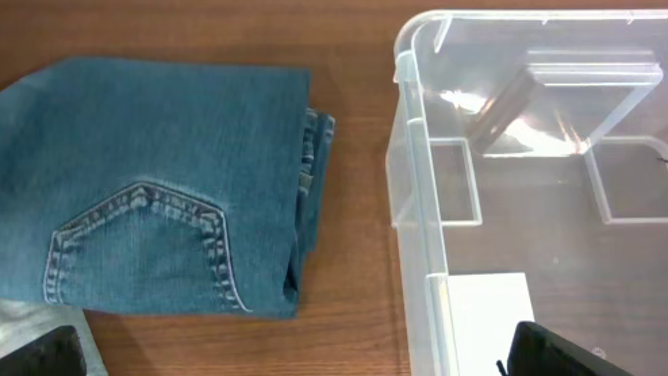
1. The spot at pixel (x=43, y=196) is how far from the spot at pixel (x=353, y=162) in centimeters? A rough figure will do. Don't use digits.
twenty-three centimetres
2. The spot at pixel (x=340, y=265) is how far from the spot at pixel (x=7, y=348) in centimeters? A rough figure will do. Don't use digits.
twenty-three centimetres
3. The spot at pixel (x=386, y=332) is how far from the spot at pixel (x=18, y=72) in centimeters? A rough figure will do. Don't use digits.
forty centimetres
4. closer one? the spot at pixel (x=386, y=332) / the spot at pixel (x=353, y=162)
the spot at pixel (x=386, y=332)
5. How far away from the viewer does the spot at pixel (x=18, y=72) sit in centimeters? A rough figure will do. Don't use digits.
thirty-nine centimetres
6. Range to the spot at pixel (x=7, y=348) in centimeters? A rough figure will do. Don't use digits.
twenty-seven centimetres
